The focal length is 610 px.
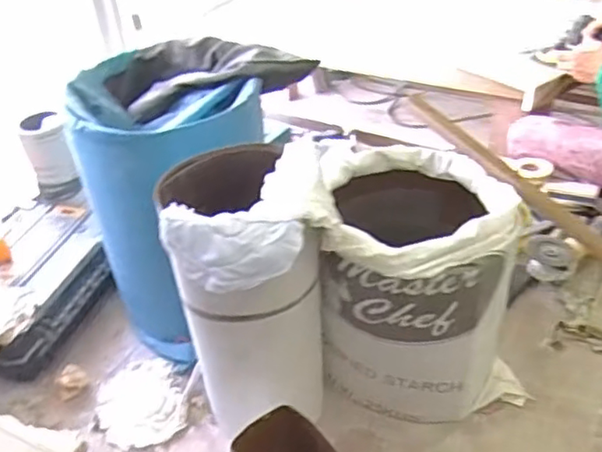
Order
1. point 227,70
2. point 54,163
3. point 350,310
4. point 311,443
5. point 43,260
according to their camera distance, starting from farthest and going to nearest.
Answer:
point 54,163, point 43,260, point 227,70, point 350,310, point 311,443

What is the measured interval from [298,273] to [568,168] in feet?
2.875

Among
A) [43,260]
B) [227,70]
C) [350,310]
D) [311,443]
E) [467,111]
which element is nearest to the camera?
[311,443]

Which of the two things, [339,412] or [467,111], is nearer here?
[339,412]

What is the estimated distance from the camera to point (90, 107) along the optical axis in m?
1.056

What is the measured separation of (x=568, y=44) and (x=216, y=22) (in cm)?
133.0

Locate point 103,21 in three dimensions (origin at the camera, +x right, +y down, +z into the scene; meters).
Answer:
(-0.675, -0.701, 2.049)

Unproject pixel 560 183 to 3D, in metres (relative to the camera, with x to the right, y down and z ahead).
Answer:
(0.585, -0.096, 1.420)

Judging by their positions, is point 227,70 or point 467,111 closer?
point 227,70

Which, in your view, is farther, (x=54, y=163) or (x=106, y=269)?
(x=54, y=163)

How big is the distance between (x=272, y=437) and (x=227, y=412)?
246 mm

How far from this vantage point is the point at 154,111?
3.650ft

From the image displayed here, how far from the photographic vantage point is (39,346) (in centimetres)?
113.1

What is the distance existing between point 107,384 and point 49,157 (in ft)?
1.954

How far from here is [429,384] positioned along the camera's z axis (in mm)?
1011

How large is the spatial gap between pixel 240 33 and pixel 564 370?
1768 mm

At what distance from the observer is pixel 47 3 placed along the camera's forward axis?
6.346 feet

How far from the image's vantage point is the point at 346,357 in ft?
3.385

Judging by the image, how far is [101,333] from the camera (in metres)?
1.255

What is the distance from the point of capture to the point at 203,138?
1018 millimetres

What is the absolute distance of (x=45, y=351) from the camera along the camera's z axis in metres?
1.139

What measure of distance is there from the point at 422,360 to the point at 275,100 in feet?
6.011

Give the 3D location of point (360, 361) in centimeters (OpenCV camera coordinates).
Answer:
(9.9, 22.5, 102.3)
